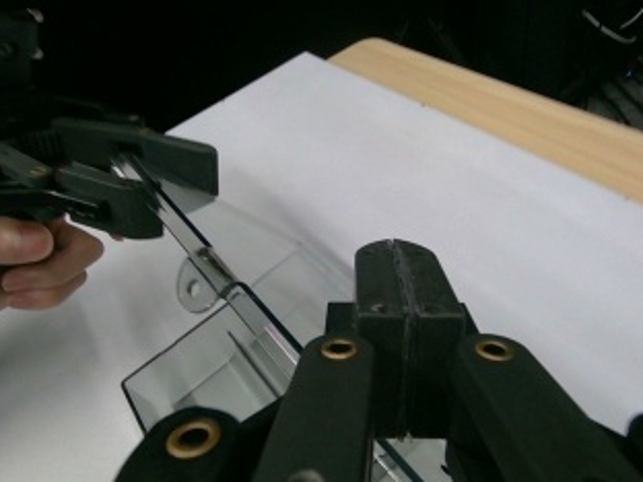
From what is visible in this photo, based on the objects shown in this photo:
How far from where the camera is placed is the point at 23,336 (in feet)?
1.174

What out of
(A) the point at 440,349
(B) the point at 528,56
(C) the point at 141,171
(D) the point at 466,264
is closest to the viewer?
(A) the point at 440,349

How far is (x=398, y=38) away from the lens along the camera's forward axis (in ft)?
4.175

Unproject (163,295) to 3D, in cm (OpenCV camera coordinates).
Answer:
(-12.0, 4.2, 34.8)

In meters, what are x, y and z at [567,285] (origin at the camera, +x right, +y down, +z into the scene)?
(0.152, 0.027, 0.267)

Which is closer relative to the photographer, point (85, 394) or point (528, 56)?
point (85, 394)

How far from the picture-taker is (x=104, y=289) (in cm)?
37.0

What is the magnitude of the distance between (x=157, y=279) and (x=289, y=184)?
0.134m

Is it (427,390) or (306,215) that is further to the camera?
(306,215)

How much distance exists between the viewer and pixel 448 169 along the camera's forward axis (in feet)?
1.179

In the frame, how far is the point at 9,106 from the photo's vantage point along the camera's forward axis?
0.221 m

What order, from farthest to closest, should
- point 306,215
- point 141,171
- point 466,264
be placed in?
point 306,215 → point 466,264 → point 141,171

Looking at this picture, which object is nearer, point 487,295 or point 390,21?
point 487,295

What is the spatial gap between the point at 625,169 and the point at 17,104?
15.99 inches

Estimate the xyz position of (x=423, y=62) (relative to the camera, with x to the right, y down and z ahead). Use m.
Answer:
(0.118, -0.206, 0.512)

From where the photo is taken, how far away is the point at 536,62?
1227 mm

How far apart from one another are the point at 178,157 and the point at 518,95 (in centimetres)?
35.5

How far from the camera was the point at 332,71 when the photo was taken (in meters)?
0.508

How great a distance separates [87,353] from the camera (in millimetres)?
330

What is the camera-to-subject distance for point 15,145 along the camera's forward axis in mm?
214

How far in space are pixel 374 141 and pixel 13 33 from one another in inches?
10.66

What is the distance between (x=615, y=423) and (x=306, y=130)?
34.6 cm

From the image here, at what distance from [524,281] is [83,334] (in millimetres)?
316
